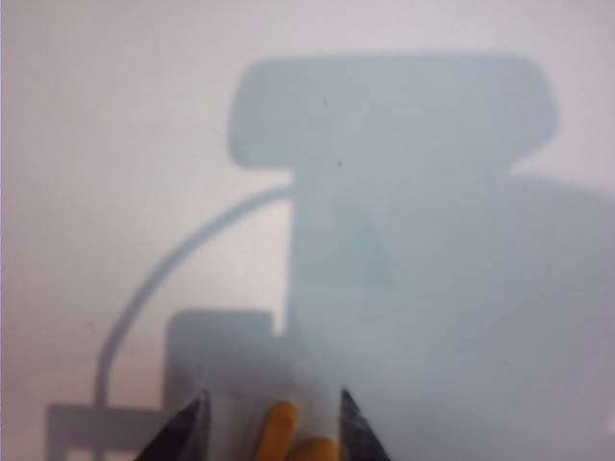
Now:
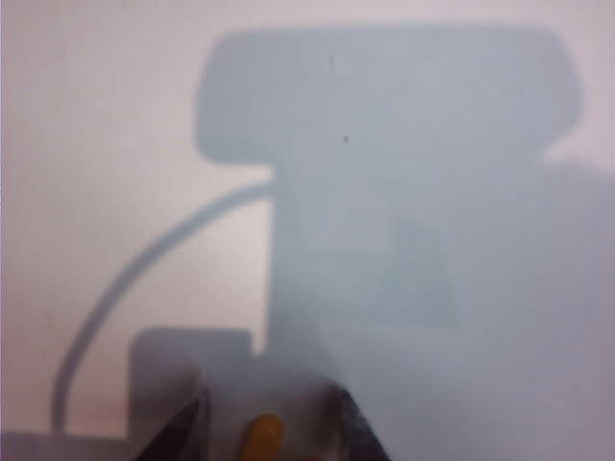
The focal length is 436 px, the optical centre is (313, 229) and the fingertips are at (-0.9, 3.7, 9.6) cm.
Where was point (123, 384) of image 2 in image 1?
[160, 360]
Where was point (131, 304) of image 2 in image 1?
[168, 290]
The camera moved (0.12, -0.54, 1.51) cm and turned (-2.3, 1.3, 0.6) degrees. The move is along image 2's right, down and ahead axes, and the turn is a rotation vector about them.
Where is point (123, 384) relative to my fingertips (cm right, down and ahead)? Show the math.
Same point in image 1: (160, 360)
Lens distortion: small
Without the rotation = (160, 360) rotated by (2.3, -1.3, -0.6) degrees = (152, 344)
Parallax in y = 344 − 384 = -40 px
Pixels from centre = 344 − 229 = 115 px
Depth = (focal length × move down − pixels from centre × move ahead) ÷ parallax = (436 × (-0.54) − 115 × 1.51) ÷ (-40) = (-235.44 − 173.65) ÷ (-40) = -409.09 ÷ (-40) = 10.2 cm
Right of the camera = (x − centre x) × depth ÷ focal length = (123 − 313) × 10.2 ÷ 436 = -4.4 cm
Down from the camera = (y − centre y) × depth ÷ focal length = (384 − 229) × 10.2 ÷ 436 = 3.6 cm
From the fingertips = (right, down, depth) − fingertips = (-4.4, 3.6, 10.2) − (-0.9, 3.7, 9.6) = (-3.5, -0.1, 0.6) cm
Between the fingers? maybe
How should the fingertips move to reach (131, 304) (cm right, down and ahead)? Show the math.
Same point in image 1: (168, 290)
Lens distortion: small
Without the rotation = (168, 290) rotated by (2.3, -1.3, -0.6) degrees = (158, 274)
Parallax in y = 274 − 304 = -30 px
Pixels from centre = 274 − 229 = 45 px
Depth = (focal length × move down − pixels from centre × move ahead) ÷ parallax = (436 × (-0.54) − 45 × 1.51) ÷ (-30) = (-235.44 − 67.95) ÷ (-30) = -303.39 ÷ (-30) = 10.1 cm
Right of the camera = (x − centre x) × depth ÷ focal length = (131 − 313) × 10.1 ÷ 436 = -4.2 cm
Down from the camera = (y − centre y) × depth ÷ focal length = (304 − 229) × 10.1 ÷ 436 = 1.7 cm
From the fingertips = (right, down, depth) − fingertips = (-4.2, 1.7, 10.1) − (-0.9, 3.7, 9.6) = (-3.3, -2.0, 0.5) cm
Between the fingers? maybe
